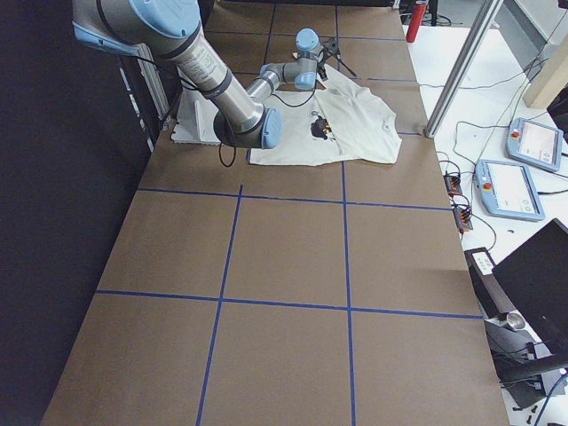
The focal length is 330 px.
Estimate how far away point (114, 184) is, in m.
1.171
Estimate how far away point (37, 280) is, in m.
0.840
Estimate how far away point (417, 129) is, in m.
1.463
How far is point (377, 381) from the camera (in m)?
0.893
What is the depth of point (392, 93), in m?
1.627
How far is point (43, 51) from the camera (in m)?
0.797
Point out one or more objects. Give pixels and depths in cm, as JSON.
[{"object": "black monitor", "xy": [534, 278], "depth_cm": 87.3}, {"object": "metal cup", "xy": [515, 320], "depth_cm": 106.4}, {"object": "aluminium frame post", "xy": [477, 28], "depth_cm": 106.1}, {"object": "black power adapter box", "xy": [493, 300], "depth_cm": 107.1}, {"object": "red cylinder", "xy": [418, 14], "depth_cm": 196.1}]
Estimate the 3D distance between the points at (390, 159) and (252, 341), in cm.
89.5
